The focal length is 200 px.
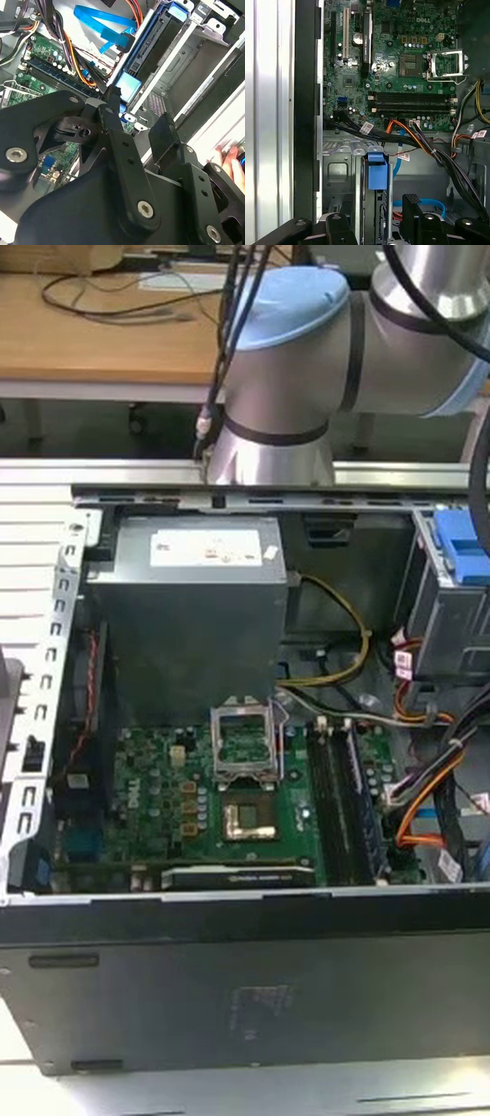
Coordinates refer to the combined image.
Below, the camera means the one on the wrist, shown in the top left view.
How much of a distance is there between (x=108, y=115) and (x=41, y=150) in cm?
3.6

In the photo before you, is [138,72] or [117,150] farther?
[138,72]

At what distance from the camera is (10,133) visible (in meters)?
0.069

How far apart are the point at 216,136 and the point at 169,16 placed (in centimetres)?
29.9

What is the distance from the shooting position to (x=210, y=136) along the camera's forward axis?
410 millimetres

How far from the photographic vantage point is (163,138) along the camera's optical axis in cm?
13.7

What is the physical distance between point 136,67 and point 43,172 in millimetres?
328

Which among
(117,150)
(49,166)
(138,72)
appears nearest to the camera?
(117,150)

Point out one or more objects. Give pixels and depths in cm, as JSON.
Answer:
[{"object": "disk", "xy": [146, 48], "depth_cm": 19.6}]

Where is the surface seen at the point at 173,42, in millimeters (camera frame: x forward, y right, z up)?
(193, 49, 77)

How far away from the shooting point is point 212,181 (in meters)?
0.107

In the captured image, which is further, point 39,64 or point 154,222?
point 39,64

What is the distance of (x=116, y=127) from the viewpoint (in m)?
0.100

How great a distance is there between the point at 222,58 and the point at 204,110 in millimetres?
51

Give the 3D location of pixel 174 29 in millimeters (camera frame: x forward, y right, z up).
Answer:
(186, 48, 86)

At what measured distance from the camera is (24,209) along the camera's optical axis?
0.200 ft

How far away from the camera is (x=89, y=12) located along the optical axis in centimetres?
20.4

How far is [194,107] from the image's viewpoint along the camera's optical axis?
0.655 feet
